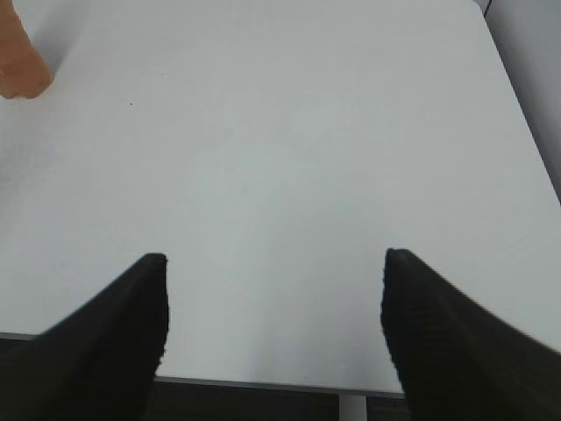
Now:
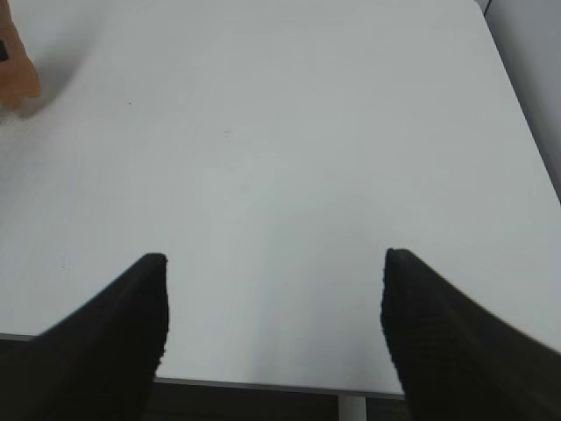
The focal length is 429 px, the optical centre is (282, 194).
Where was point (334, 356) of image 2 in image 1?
[334, 356]
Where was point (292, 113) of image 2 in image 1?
[293, 113]
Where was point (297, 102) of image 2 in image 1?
[298, 102]
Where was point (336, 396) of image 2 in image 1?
[336, 396]
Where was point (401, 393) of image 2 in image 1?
[401, 392]
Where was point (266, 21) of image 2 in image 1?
[266, 21]
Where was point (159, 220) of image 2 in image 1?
[159, 220]
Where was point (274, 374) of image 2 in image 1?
[275, 374]
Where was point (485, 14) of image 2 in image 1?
[485, 15]
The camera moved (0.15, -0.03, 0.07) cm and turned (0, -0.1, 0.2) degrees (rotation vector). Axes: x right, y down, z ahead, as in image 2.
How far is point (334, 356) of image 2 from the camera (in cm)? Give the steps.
In image 1: (334, 356)
Lens distortion: small
With the camera's turn undone = (334, 356) rotated by (0, 0.1, -0.2) degrees = (335, 356)
Disparity in x = 335 − 334 = 1 px, too small to triangulate
Depth ≈ 33.8 cm
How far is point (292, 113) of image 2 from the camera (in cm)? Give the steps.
In image 1: (293, 113)
Lens distortion: small
With the camera's turn undone = (293, 113) rotated by (0, 0.1, -0.2) degrees = (293, 113)
Disparity in x = 293 − 292 = 1 px, too small to triangulate
Depth ≈ 50.2 cm
